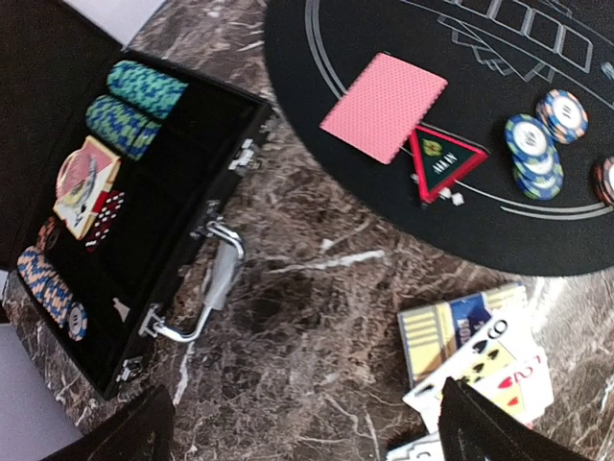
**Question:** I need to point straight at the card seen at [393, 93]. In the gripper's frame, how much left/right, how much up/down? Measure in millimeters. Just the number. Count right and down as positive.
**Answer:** +70, -90

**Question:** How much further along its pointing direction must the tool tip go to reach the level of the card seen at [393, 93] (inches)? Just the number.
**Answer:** 7.7

